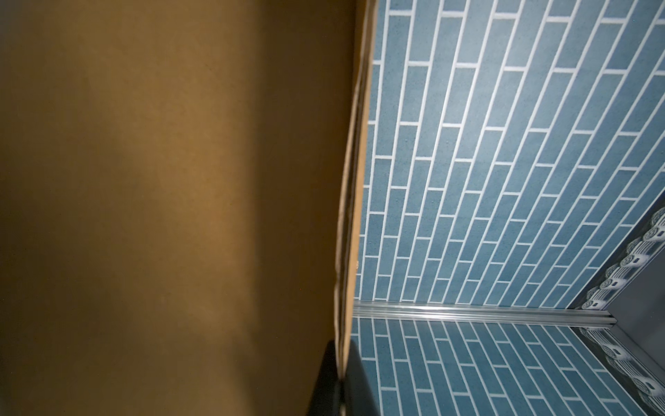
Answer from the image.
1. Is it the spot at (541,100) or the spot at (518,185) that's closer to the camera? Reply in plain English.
That's the spot at (541,100).
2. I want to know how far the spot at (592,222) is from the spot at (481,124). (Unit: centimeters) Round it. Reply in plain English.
The distance is about 38 centimeters.
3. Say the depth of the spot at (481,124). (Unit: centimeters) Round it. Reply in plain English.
It's roughly 45 centimeters from the lens.
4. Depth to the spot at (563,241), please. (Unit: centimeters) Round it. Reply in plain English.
About 58 centimeters.
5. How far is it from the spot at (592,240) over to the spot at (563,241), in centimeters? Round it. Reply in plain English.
I'd say 7 centimeters.
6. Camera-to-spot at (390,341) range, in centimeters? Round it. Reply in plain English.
Estimated at 65 centimeters.
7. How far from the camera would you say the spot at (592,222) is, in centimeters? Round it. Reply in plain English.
Looks like 55 centimeters.
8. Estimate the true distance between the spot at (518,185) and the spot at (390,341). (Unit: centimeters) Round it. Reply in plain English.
I get 48 centimeters.
